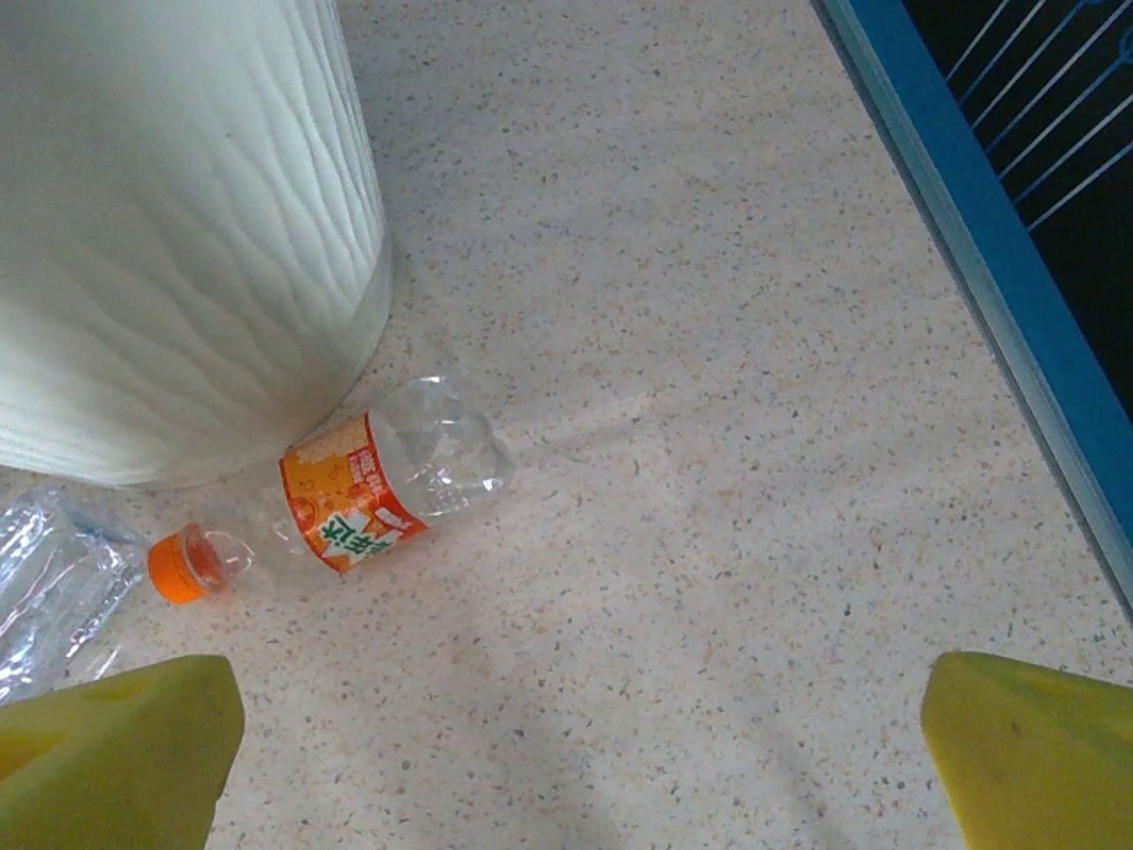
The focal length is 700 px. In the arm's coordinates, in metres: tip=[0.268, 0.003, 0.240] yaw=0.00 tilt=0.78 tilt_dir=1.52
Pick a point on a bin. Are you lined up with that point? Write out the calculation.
Bin: pixel (177, 231)
Going straight down, the gripper lands at: (554, 672)
Offset right in the picture ~ -0.099 m
Offset up in the picture ~ 0.108 m
Picture right, in the arm's axes = (cos(yaw), sin(yaw)) = (cos(0.00), sin(0.00)) = (1.000, 0.000)
Picture up, in the arm's axes = (-sin(yaw), cos(yaw)) = (0.000, 1.000)
Move = offset right * picture right + offset up * picture up = -0.099 * (1.000, 0.000) + 0.108 * (0.000, 1.000) = (-0.099, 0.108) m
Goal = tip + move = (0.268, 0.003) + (-0.099, 0.108) = (0.169, 0.111) m
Distance to move = sqrt((-0.099)**2 + 0.108**2) = 0.147 m
Lined up (within 0.02 m)? 0.147 >= 0.02, so no
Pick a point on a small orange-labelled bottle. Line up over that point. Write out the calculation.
Small orange-labelled bottle: pixel (365, 489)
Going straight down, the gripper lands at: (554, 672)
Offset right in the picture ~ -0.076 m
Offset up in the picture ~ 0.069 m
Picture right, in the arm's axes = (cos(yaw), sin(yaw)) = (cos(0.00), sin(0.00)) = (1.000, 0.000)
Picture up, in the arm's axes = (-sin(yaw), cos(yaw)) = (0.000, 1.000)
Move = offset right * picture right + offset up * picture up = -0.076 * (1.000, 0.000) + 0.069 * (0.000, 1.000) = (-0.076, 0.069) m
Goal = tip + move = (0.268, 0.003) + (-0.076, 0.069) = (0.192, 0.072) m
Distance to move = sqrt((-0.076)**2 + 0.069**2) = 0.103 m
Already lined up (within 0.02 m)? 0.103 >= 0.02, so no
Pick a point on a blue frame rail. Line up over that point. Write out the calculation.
Blue frame rail: pixel (992, 268)
Going straight down, the gripper lands at: (554, 672)
Offset right in the picture ~ 0.253 m
Offset up in the picture ~ 0.218 m
Picture right, in the arm's axes = (cos(yaw), sin(yaw)) = (cos(0.00), sin(0.00)) = (1.000, 0.000)
Picture up, in the arm's axes = (-sin(yaw), cos(yaw)) = (0.000, 1.000)
Move = offset right * picture right + offset up * picture up = 0.253 * (1.000, 0.000) + 0.218 * (0.000, 1.000) = (0.253, 0.218) m
Goal = tip + move = (0.268, 0.003) + (0.253, 0.218) = (0.521, 0.221) m
Distance to move = sqrt(0.253**2 + 0.218**2) = 0.334 m
Already lined up (within 0.02 m)? 0.334 >= 0.02, so no
